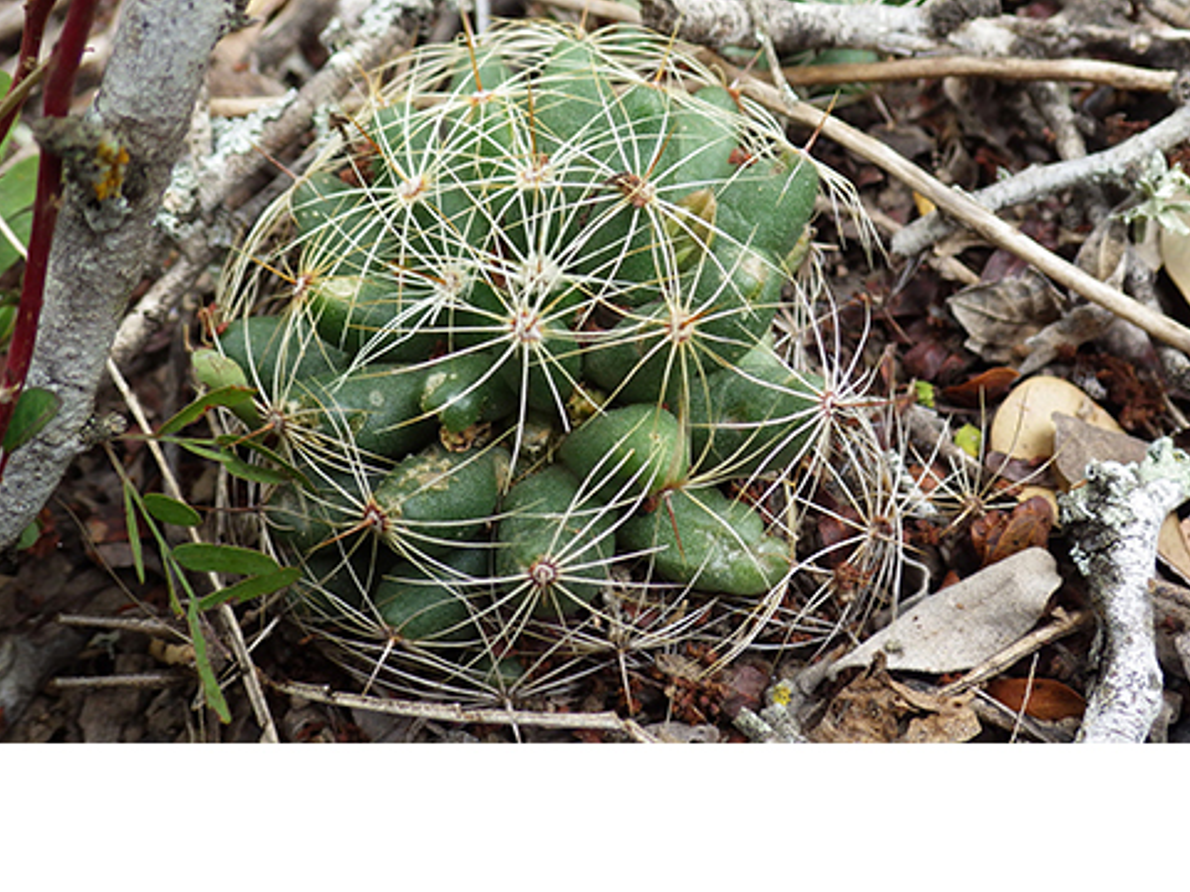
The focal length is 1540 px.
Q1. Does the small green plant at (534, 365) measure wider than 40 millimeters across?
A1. yes

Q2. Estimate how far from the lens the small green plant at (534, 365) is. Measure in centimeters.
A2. 19

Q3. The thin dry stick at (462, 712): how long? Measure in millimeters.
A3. 46

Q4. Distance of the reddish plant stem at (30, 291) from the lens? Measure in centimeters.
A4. 17

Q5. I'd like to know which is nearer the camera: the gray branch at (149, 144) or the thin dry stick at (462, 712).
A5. gray branch

